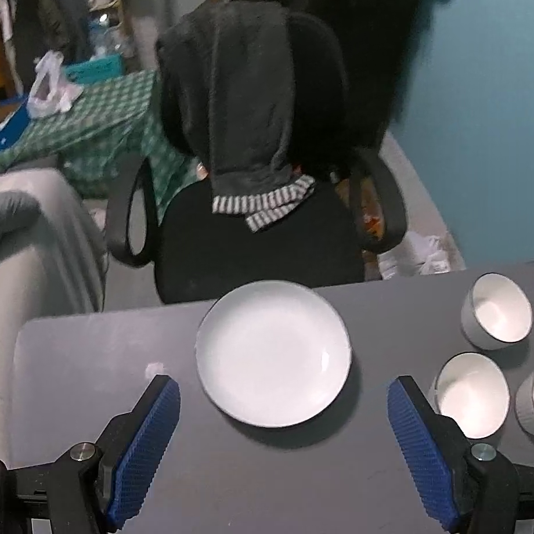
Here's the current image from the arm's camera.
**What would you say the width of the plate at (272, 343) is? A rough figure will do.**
Approximately 17 cm

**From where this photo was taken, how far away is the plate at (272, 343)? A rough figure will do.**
Approximately 42 cm

